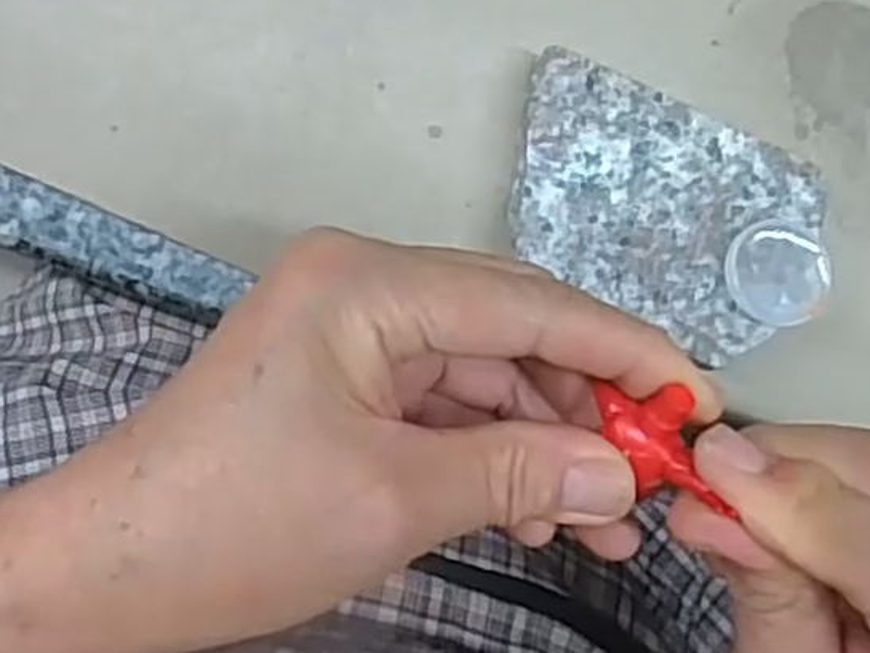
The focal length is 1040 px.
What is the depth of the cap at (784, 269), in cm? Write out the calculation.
Opposite edges: (723, 276), (831, 276)
Real size ~ 2.8 cm
Size in the image = 831 - 723 = 108 px
Distance from the camera = focal length * real size / size in the image = 1040 * 2.8 / 108 = 27.0 cm
